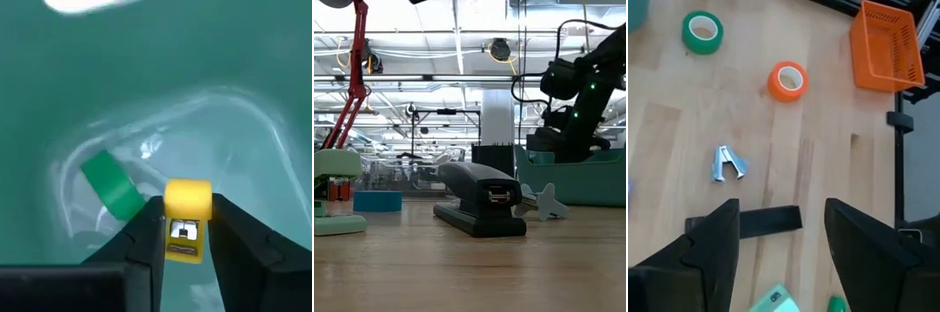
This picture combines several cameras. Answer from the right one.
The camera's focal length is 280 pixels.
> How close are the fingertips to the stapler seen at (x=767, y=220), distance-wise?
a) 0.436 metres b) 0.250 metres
b
